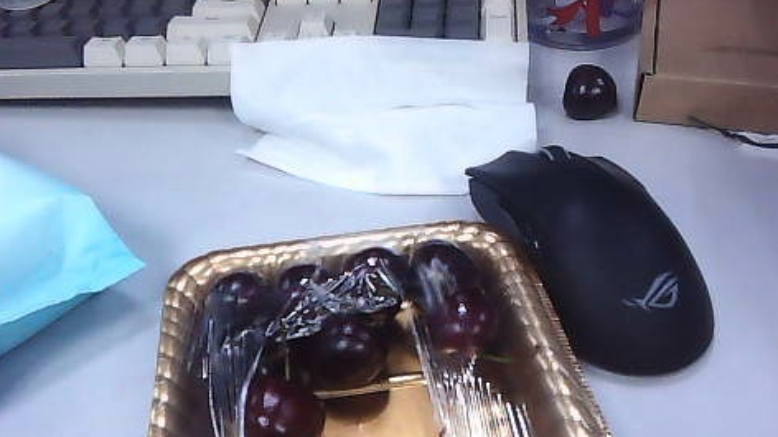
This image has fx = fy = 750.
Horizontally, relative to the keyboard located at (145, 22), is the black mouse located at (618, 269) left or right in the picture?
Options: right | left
right
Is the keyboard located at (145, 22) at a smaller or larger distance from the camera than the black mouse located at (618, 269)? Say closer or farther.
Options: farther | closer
farther
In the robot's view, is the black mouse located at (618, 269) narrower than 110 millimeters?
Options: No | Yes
Yes
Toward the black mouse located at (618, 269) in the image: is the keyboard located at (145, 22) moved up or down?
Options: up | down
down
